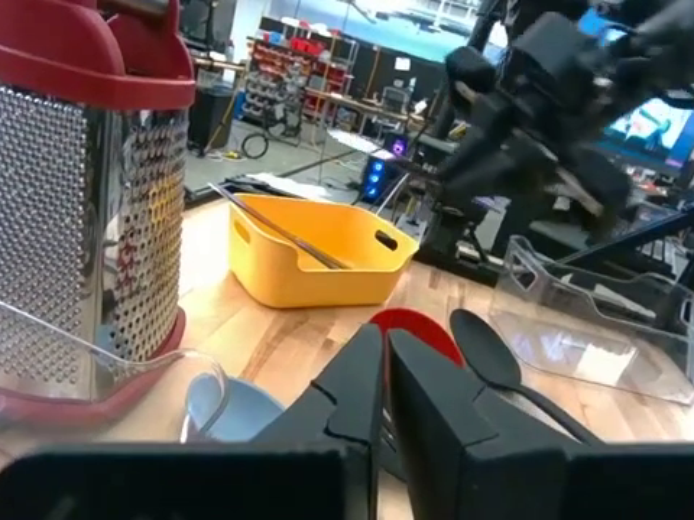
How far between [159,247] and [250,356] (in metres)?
0.147

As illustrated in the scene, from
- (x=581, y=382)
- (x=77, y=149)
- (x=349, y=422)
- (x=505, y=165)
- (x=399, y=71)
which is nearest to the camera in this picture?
(x=349, y=422)

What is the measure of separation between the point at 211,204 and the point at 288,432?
2.238 ft

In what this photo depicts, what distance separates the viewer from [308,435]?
0.197 ft

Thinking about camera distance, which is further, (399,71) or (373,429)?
(399,71)

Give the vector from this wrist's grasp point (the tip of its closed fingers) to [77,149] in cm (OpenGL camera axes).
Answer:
(-14.6, 7.6, -12.6)

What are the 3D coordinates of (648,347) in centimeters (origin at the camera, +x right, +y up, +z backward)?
(34.7, -10.1, -53.8)

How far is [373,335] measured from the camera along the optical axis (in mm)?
101

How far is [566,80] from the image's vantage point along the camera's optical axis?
31.2 cm

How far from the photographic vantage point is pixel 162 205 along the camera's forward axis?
29.9 cm

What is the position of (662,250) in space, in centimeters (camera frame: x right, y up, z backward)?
(51.6, 1.5, -76.4)

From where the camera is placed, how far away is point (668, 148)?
1148 mm

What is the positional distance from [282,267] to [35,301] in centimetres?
24.3

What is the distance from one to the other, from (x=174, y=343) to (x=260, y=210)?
25.0 cm

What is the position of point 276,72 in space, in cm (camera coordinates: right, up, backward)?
(-59.2, 157.3, -393.5)

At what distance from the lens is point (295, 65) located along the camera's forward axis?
3891 millimetres

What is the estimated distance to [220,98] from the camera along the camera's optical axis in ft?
11.332

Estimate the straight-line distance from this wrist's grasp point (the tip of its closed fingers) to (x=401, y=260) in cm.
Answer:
48.0

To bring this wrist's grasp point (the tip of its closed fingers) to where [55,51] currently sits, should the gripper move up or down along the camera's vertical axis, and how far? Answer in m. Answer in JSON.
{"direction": "up", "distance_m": 0.121}

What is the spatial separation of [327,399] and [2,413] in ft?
0.944

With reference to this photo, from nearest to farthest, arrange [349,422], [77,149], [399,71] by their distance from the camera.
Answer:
[349,422] → [77,149] → [399,71]

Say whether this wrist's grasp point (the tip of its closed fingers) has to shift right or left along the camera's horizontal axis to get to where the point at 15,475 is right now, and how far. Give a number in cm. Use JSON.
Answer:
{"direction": "left", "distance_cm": 3.5}

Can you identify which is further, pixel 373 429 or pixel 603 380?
pixel 603 380

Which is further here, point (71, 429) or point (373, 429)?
point (71, 429)

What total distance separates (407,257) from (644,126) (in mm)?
898

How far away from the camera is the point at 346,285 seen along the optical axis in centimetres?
51.6

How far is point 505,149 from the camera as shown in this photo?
35.1 cm
